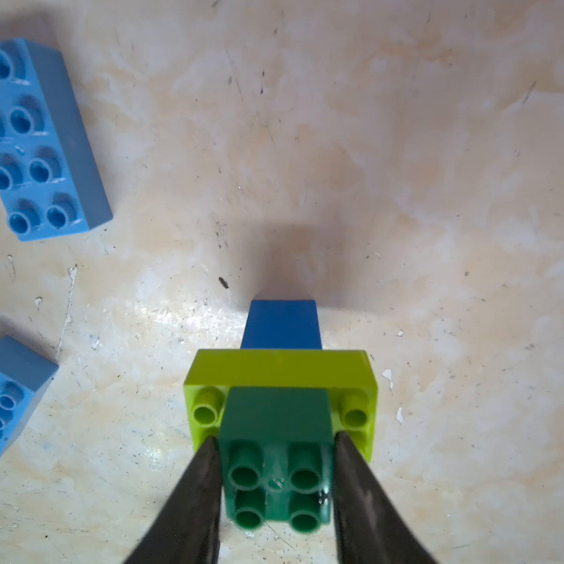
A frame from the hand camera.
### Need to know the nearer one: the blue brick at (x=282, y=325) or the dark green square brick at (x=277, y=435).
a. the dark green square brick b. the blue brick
a

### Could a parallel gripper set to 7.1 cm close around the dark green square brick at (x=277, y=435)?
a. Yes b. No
a

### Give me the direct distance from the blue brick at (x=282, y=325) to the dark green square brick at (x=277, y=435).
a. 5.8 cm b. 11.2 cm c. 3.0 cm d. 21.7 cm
a

